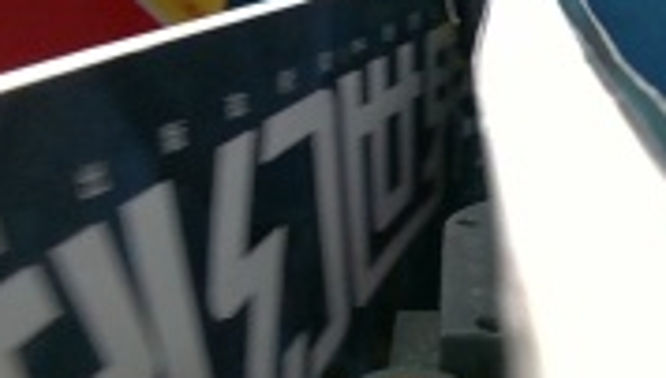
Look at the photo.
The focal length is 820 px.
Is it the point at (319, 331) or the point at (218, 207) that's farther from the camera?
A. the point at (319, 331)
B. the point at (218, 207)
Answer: A. the point at (319, 331)
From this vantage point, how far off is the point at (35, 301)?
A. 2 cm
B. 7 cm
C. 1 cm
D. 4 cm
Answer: B. 7 cm
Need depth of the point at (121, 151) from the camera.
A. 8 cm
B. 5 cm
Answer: A. 8 cm
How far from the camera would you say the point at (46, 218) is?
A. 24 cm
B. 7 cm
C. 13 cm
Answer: B. 7 cm
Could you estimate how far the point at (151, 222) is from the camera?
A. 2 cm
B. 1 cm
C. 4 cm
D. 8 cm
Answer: D. 8 cm
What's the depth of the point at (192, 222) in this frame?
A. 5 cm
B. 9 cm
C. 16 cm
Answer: B. 9 cm
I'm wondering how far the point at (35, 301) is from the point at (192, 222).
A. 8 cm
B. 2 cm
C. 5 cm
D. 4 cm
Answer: B. 2 cm
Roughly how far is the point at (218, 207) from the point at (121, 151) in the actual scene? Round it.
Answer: 2 cm.
